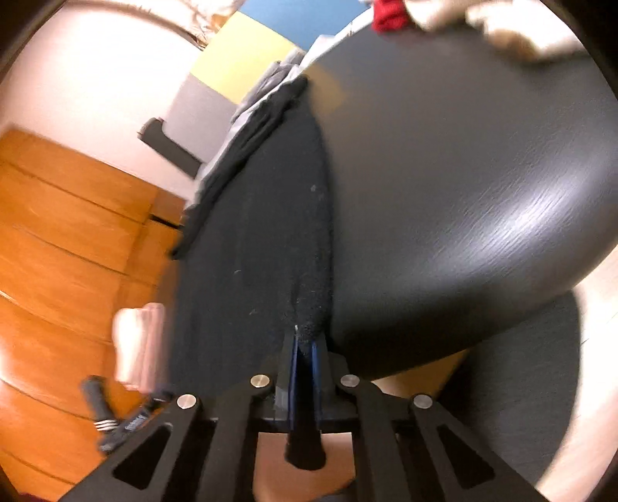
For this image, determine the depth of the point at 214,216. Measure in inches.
14.1 in
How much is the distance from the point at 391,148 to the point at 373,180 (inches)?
1.0 in
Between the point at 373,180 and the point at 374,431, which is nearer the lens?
The point at 374,431
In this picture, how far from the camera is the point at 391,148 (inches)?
4.9 in
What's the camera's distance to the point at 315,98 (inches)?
10.0 in
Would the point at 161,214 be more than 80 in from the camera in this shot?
No
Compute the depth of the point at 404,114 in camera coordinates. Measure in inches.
4.9 in
